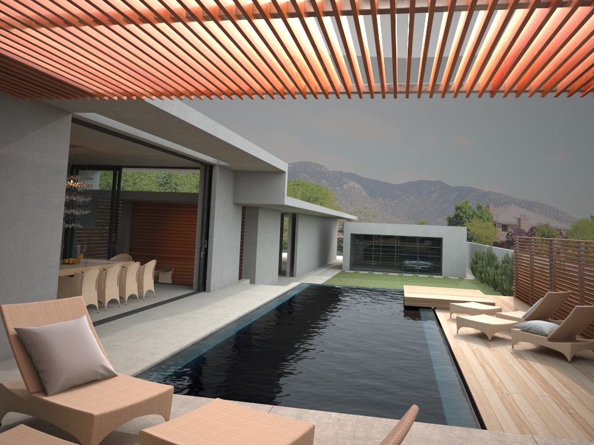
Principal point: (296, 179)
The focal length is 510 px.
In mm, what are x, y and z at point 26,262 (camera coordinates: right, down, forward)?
(-3458, 1065, 6551)

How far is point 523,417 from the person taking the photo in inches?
200

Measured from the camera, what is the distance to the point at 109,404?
11.0 feet

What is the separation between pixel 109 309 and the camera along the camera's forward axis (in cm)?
988

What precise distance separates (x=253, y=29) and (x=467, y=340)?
279 inches

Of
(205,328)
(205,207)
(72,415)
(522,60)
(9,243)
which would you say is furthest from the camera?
(205,207)

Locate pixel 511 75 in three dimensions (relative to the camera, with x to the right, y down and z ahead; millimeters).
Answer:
(1861, -908, 4452)

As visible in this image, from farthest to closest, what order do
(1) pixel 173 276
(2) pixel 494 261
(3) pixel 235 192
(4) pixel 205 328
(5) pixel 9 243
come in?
(2) pixel 494 261
(1) pixel 173 276
(3) pixel 235 192
(4) pixel 205 328
(5) pixel 9 243

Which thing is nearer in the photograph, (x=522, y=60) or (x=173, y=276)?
(x=522, y=60)

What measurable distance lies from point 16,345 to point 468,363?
572cm

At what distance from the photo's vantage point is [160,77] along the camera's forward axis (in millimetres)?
4693

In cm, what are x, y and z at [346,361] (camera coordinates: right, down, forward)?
(67, 246, 690)

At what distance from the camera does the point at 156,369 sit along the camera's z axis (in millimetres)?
6153

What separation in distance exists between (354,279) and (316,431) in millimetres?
20794

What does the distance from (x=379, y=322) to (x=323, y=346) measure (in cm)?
244

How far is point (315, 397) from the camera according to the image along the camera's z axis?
17.7 ft

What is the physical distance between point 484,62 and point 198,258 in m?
10.5

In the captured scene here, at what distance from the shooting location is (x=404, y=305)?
12205 millimetres

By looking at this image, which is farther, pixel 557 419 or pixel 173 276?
pixel 173 276

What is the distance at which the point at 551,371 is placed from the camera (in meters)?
6.85

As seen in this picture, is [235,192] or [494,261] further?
[494,261]

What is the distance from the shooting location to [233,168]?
14061 millimetres

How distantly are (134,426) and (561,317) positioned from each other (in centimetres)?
977
